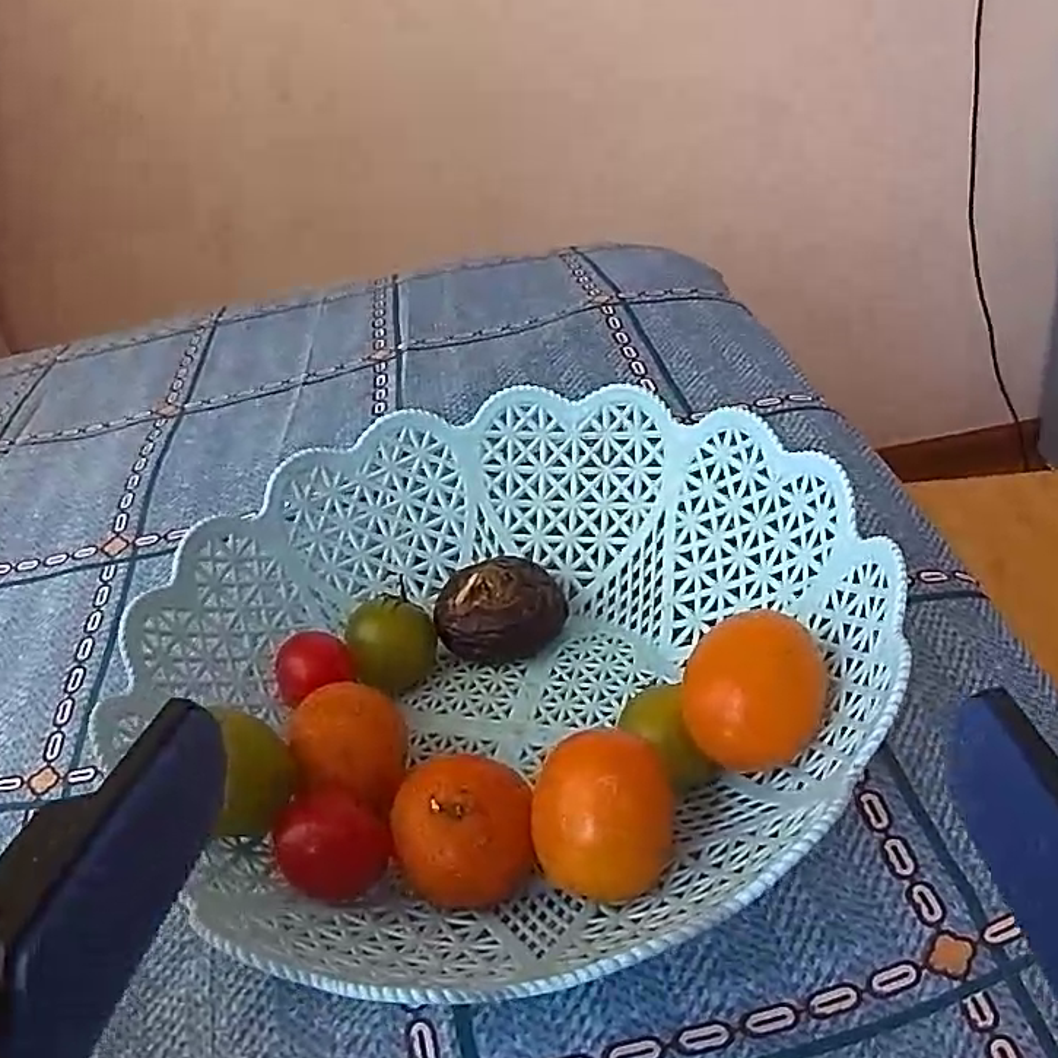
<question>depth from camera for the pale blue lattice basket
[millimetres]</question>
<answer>297</answer>
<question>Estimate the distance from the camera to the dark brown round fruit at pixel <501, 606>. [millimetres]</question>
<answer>273</answer>
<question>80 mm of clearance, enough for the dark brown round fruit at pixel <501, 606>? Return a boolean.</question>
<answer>True</answer>
